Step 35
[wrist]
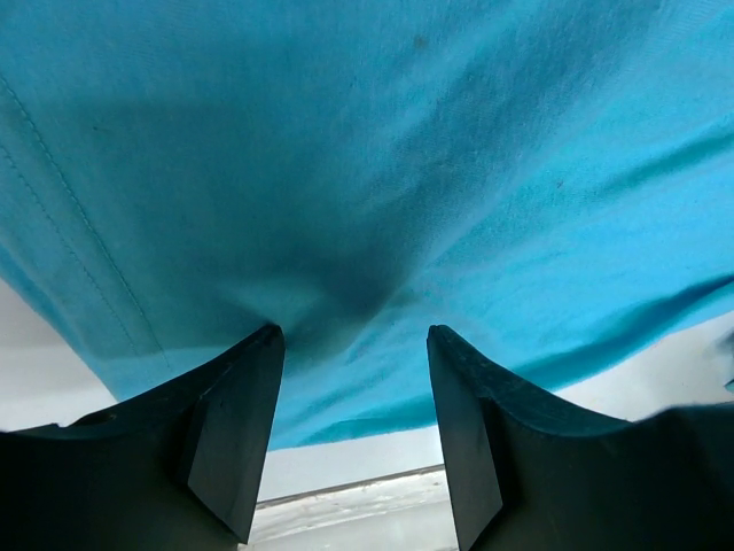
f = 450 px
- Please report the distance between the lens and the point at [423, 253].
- about 13.6 centimeters
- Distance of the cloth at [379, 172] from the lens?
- about 11.3 centimeters
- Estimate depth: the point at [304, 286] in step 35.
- about 13.8 centimeters
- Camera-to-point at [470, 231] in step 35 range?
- about 13.5 centimeters
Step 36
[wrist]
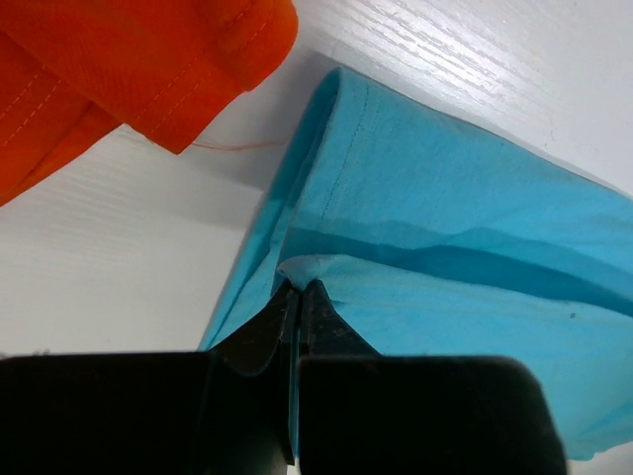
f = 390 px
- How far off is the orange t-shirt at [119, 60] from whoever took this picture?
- about 12.9 centimeters
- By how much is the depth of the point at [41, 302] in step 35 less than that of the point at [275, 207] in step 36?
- 7.6 centimeters
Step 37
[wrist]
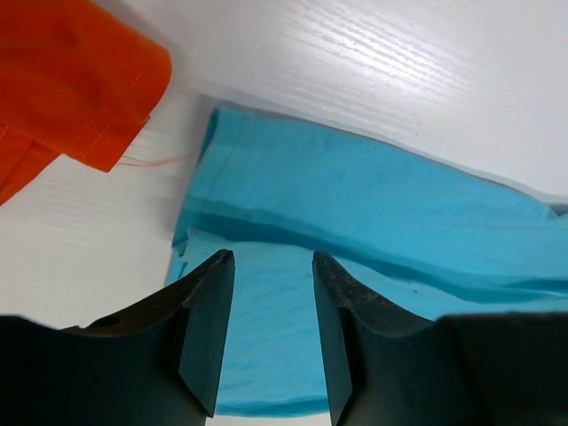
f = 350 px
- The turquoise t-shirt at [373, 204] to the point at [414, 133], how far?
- about 5.3 centimeters
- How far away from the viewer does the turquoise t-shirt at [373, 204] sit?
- about 23.8 centimeters
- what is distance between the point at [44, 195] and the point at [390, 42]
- about 20.4 centimeters
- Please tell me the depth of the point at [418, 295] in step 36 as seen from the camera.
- about 25.0 centimeters
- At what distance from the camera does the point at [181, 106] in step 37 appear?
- about 17.8 centimeters
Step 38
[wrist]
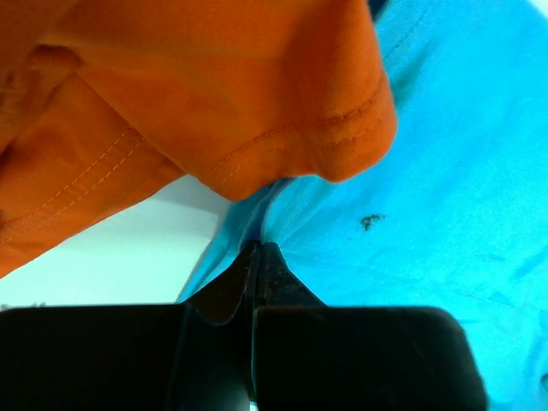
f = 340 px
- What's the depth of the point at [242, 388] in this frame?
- about 8.2 centimeters
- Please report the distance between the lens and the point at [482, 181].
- about 15.7 centimeters
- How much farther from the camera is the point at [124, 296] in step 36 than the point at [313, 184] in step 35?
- 9.4 centimeters
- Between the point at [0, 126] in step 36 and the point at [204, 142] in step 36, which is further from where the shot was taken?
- the point at [204, 142] in step 36
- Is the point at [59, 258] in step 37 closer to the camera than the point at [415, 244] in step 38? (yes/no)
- no
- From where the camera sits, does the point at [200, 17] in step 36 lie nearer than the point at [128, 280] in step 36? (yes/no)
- yes
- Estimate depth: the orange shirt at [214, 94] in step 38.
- about 10.4 centimeters
